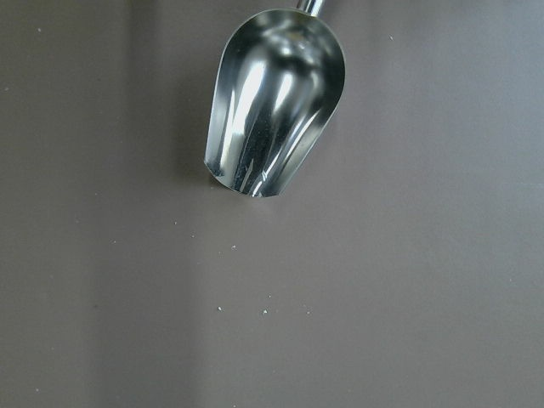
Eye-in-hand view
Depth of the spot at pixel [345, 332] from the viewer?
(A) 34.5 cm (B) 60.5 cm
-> (A)
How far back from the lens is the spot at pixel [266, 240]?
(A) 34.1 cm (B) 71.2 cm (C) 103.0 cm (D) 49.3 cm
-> (A)
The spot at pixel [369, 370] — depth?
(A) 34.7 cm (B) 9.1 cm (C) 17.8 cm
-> (A)
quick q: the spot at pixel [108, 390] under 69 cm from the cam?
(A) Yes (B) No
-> (A)
